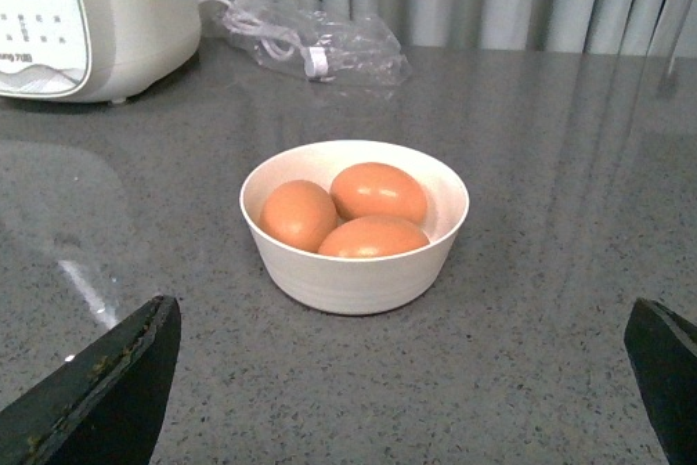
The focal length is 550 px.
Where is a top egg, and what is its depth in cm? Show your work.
Pixel: (368, 190)
Endpoints: (330, 189), (424, 194)
Span in the image = √((424 - 330)² + (194 - 189)²) = 94 px
Real span ≈ 5.4 cm
Depth = focal length × real span / span in the image = 550 × 5.4 / 94 = 31.6 cm
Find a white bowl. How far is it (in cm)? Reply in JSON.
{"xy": [346, 287], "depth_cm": 25.2}
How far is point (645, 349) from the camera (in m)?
0.10
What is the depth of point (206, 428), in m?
0.22
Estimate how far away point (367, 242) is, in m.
0.26
